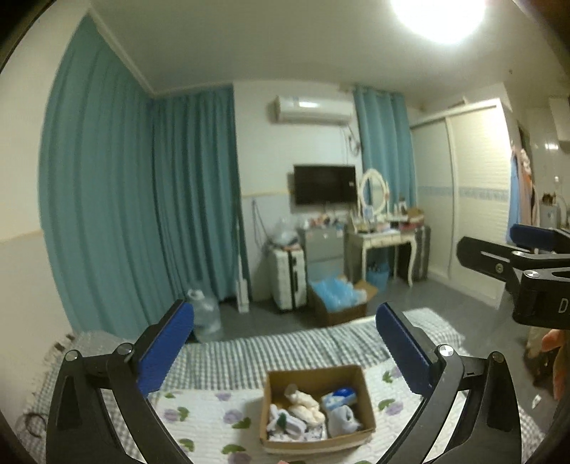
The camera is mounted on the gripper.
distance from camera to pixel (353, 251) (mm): 2297
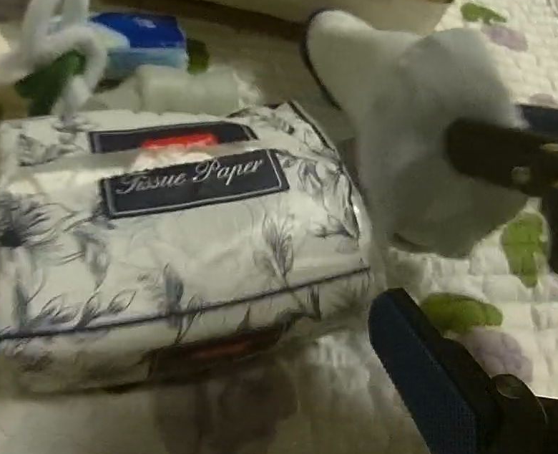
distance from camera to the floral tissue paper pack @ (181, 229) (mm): 111
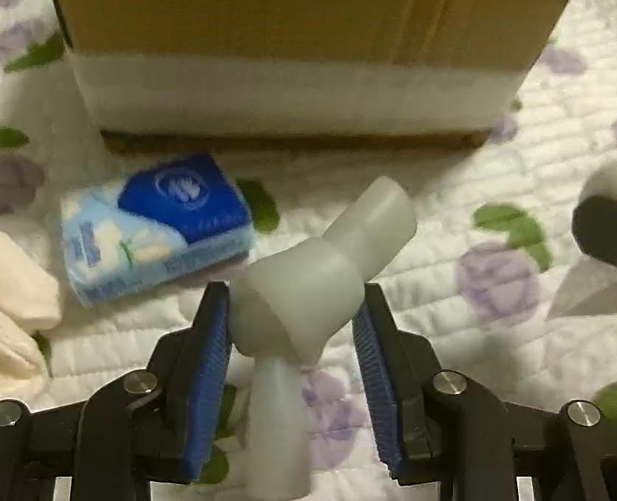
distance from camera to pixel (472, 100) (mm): 200
